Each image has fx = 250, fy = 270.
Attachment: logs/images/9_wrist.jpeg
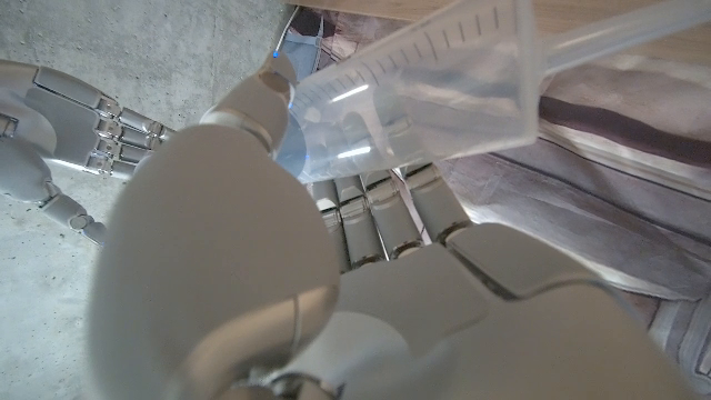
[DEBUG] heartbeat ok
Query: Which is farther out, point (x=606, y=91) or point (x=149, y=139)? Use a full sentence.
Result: As for point (x=606, y=91) and point (x=149, y=139), the farther away is point (x=606, y=91).
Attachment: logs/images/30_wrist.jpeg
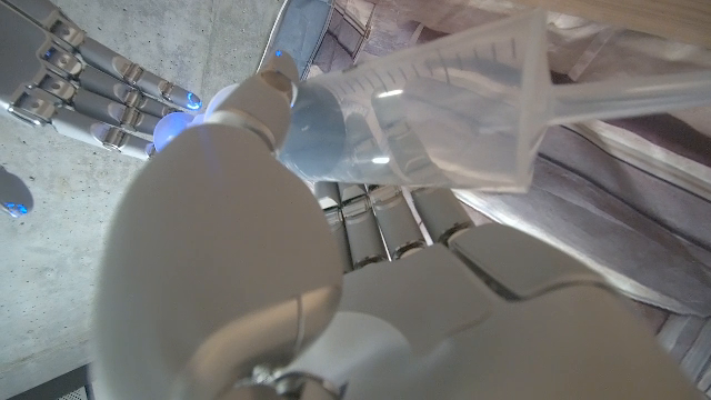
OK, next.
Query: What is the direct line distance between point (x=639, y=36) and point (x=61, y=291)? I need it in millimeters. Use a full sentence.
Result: Point (x=639, y=36) and point (x=61, y=291) are 1520 mm apart.
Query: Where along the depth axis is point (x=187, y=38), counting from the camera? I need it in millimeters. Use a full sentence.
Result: From where the picture was taken, point (x=187, y=38) is about 691 mm away.
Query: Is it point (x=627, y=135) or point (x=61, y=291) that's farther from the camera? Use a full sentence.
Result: Measured from the camera, the farther of point (x=627, y=135) and point (x=61, y=291) is point (x=61, y=291).
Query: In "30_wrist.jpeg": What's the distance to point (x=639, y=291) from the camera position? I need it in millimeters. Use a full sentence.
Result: From where the picture was taken, point (x=639, y=291) is about 358 mm away.
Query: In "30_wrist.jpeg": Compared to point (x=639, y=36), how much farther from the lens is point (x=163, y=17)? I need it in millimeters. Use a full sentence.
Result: The depth offset of point (x=163, y=17) relative to point (x=639, y=36) is 285 mm.
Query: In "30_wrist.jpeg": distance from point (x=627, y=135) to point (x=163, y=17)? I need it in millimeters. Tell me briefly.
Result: Straight-line distance, point (x=627, y=135) to point (x=163, y=17): 989 mm.
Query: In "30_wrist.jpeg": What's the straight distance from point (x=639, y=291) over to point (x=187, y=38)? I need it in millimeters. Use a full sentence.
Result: In the real scene, point (x=639, y=291) and point (x=187, y=38) are separated by 1075 mm, point to point.
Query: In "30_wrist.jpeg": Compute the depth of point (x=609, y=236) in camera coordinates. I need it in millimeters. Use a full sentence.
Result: From the look of it, point (x=609, y=236) is 371 mm from the camera.
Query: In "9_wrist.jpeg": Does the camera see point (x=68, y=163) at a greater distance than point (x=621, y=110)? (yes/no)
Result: No.
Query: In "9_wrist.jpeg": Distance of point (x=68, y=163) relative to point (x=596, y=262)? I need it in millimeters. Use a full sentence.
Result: A string stretched from point (x=596, y=262) to point (x=68, y=163) would measure 713 mm.
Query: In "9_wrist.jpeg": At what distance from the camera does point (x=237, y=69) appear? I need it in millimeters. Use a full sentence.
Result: Seen from the camera, point (x=237, y=69) lies at a depth of 823 mm.
